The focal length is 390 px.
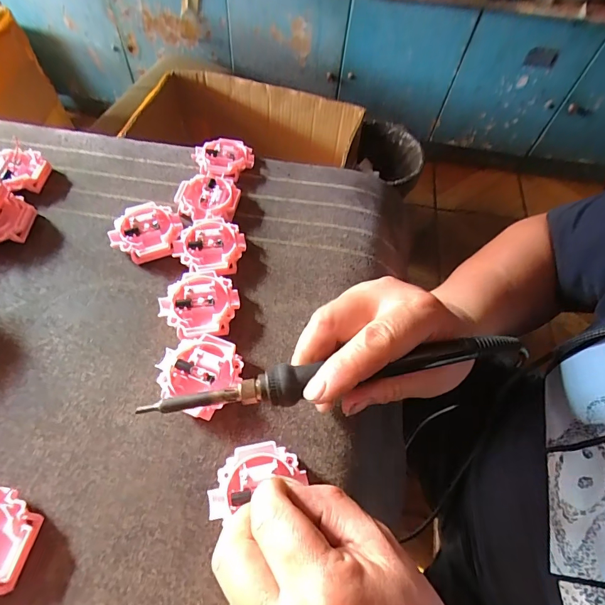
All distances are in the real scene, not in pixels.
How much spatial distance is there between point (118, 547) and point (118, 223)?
22.7 centimetres

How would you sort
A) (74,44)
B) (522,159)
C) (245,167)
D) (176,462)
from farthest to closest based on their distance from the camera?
(522,159) > (74,44) > (245,167) > (176,462)

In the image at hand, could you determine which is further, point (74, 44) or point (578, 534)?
point (74, 44)

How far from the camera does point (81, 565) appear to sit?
210 mm

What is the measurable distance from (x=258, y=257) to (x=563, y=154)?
4.756 ft

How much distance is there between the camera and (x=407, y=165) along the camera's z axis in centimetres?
112.5

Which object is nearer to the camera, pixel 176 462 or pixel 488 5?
pixel 176 462

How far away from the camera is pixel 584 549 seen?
0.244 meters

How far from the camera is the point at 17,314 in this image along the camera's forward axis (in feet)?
0.936

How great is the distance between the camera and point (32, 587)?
0.205 metres

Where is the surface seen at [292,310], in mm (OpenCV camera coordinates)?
(-7, 6, 295)

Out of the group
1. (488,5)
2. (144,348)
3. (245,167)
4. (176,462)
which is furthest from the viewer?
(488,5)

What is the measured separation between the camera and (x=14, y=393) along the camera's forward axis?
0.255 meters

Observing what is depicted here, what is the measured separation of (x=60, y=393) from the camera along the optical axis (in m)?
0.256

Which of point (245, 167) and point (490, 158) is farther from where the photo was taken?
point (490, 158)

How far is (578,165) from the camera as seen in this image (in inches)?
53.38

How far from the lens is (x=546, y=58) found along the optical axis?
1.110 m

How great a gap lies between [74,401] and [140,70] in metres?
1.333

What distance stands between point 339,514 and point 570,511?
0.179 m

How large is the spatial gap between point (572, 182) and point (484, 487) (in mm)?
1413

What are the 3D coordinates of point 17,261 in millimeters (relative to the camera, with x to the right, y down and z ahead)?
(-225, -32, 308)

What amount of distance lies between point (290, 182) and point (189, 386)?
21.2 cm

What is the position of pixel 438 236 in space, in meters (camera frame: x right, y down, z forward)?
(0.460, -0.222, 1.327)
